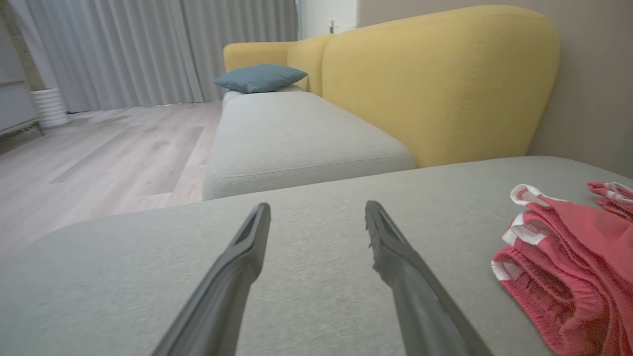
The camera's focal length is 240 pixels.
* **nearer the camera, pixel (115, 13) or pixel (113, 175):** Pixel (113, 175).
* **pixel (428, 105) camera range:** 63.5 cm.
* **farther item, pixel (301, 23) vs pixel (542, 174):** Pixel (301, 23).
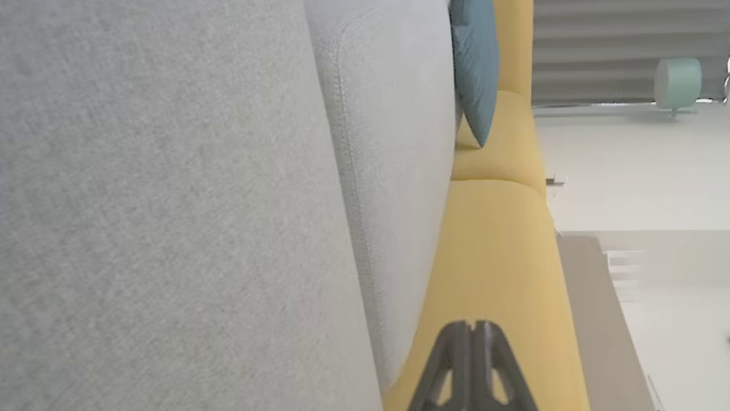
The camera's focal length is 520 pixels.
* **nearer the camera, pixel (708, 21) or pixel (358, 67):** Pixel (358, 67).
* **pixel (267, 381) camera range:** 27.4 cm.
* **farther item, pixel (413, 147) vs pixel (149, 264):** Pixel (413, 147).
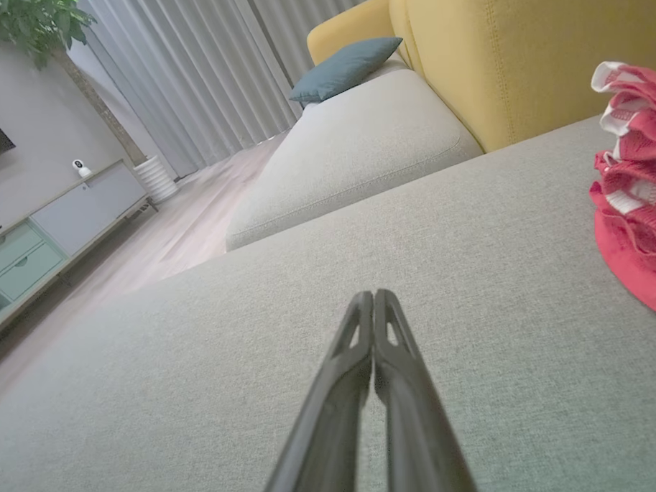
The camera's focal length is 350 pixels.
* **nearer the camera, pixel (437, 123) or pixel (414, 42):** Pixel (437, 123).
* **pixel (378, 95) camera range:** 112.5 cm.
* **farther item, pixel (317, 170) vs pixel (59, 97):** Pixel (59, 97).
